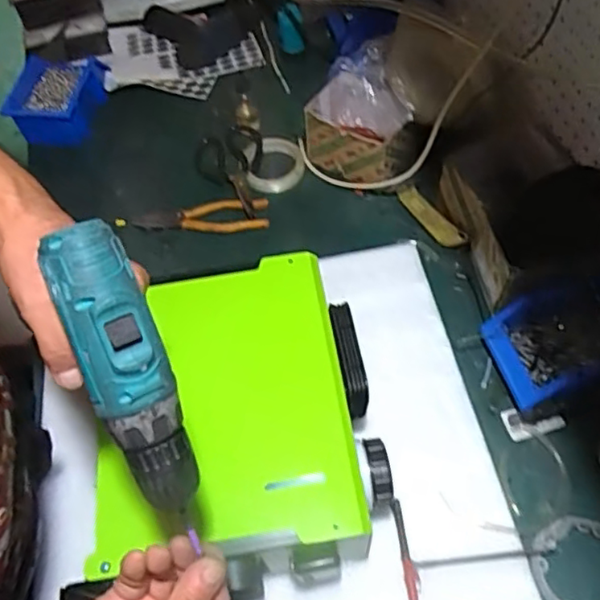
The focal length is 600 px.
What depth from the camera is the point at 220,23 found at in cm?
107.1

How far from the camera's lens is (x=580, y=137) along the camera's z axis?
763 mm

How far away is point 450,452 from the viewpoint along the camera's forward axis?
0.68 meters

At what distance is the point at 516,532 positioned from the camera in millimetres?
631

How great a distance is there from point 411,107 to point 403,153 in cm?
6.7

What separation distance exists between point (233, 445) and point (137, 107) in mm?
678

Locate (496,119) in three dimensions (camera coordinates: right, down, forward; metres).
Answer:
(0.265, -0.244, 0.812)

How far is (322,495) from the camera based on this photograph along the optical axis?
1.717ft

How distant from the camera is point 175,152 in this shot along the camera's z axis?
0.96m

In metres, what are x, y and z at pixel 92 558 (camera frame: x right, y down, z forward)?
(-0.175, 0.218, 0.508)

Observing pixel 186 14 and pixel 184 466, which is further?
pixel 186 14

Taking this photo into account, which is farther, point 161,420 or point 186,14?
point 186,14

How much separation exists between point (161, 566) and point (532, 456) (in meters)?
0.46

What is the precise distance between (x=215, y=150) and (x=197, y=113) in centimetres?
10.2

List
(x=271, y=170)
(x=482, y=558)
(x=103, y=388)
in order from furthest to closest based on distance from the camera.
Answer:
1. (x=271, y=170)
2. (x=482, y=558)
3. (x=103, y=388)

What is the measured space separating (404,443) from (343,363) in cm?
13.8

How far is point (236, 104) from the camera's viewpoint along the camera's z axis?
0.99m

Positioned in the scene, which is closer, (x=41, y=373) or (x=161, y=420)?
(x=161, y=420)

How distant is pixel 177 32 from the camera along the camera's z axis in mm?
1075

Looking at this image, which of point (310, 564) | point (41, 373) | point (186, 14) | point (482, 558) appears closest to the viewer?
point (310, 564)

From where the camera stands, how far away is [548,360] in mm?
727

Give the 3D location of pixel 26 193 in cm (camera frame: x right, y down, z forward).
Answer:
(-18.1, -7.0, 39.9)

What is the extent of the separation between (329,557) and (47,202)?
38.0 cm
